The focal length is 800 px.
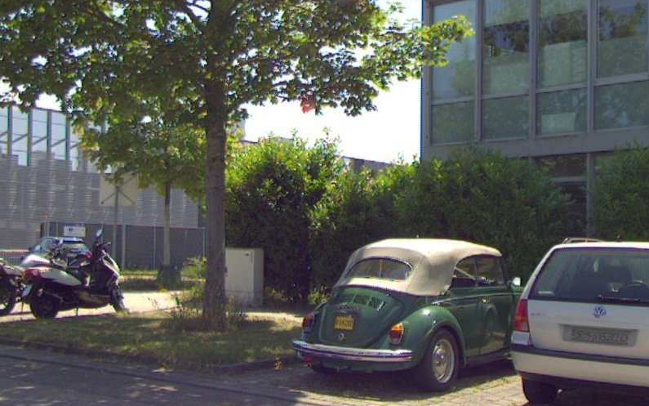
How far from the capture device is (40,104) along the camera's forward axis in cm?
4658

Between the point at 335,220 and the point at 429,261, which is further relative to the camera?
the point at 335,220

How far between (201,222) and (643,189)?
689 centimetres

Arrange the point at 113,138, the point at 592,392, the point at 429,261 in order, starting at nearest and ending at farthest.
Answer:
1. the point at 592,392
2. the point at 429,261
3. the point at 113,138

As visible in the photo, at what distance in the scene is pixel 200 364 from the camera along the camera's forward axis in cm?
835

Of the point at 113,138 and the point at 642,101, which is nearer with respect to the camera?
the point at 642,101

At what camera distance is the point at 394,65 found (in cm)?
1245

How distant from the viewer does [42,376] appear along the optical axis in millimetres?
7636

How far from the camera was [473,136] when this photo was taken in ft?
58.9

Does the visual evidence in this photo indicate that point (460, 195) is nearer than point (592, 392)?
No

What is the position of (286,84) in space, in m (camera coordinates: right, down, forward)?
(-0.55, -1.60, 11.43)

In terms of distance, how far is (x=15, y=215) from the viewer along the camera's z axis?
45.2 metres

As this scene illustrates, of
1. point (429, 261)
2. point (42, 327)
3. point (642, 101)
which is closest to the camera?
point (429, 261)

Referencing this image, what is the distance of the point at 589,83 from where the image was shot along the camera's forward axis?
1696 cm

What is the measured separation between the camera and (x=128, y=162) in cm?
2158

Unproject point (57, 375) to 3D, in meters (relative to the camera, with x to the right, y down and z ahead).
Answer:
(-2.62, 1.63, 7.67)

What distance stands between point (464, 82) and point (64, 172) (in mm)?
34743

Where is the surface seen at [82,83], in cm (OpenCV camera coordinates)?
(-364, -172, 1192)

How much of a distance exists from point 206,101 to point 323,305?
15.3ft

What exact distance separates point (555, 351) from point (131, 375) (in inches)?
158

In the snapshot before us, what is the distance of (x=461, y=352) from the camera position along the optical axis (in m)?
8.37

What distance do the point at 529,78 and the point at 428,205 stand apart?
195 inches

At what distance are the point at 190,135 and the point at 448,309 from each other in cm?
1501
